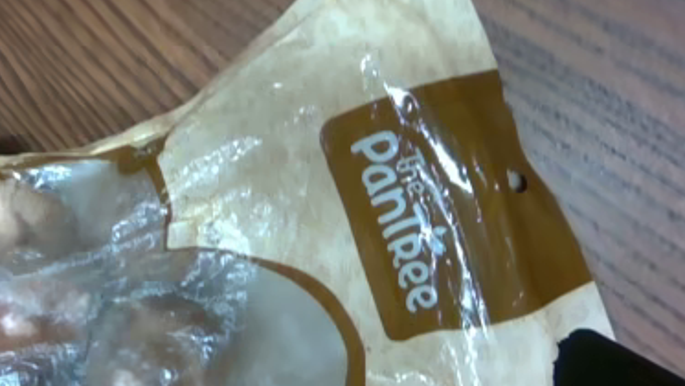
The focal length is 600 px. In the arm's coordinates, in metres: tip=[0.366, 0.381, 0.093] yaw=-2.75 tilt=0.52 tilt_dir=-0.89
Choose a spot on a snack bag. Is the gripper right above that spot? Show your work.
Snack bag: pixel (267, 287)
Where the gripper would land: (315, 282)
Offset right in the image ≈ -0.012 m
Offset up in the image ≈ -0.001 m
Image right, in the arm's axes = (cos(yaw), sin(yaw)) = (cos(-2.75), sin(-2.75)) = (-0.924, -0.382)
Image up, in the arm's axes = (-sin(yaw), cos(yaw)) = (0.382, -0.924)
Move = offset right × image right + offset up × image up = -0.012 × (-0.924, -0.382) + (-0.001) × (0.382, -0.924) = (0.011, 0.006) m
New position = tip + move = (0.366, 0.381) + (0.011, 0.006) = (0.377, 0.387) m
Length of the move = √(0.011² + 0.006²) = 0.013 m
Lined up (within 0.02 m)? 0.013 < 0.02, so yes
